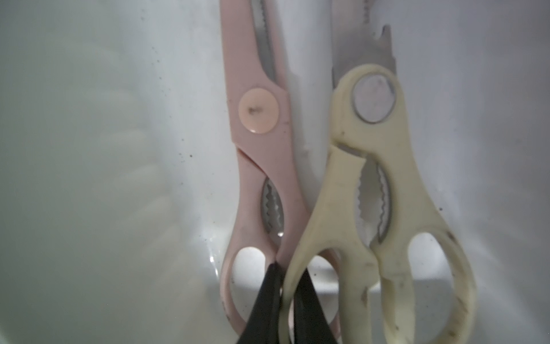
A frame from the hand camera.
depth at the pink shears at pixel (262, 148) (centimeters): 8.3
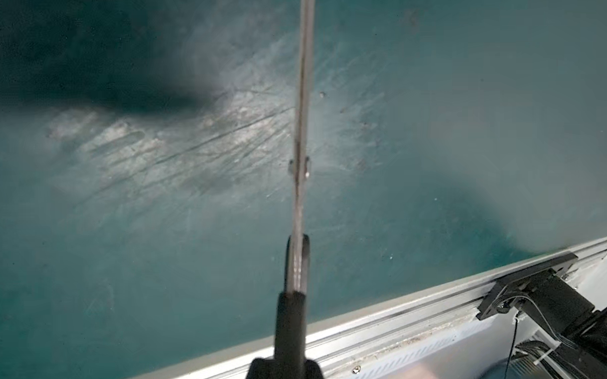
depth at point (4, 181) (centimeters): 10.2
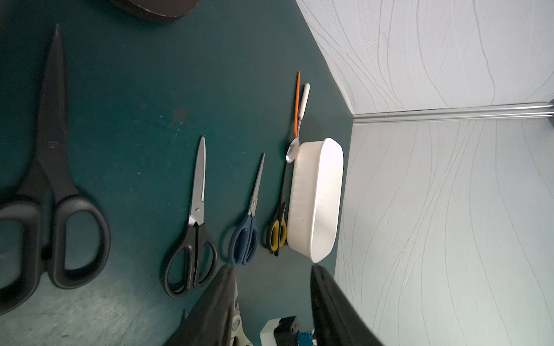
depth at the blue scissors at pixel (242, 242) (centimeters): 29.0
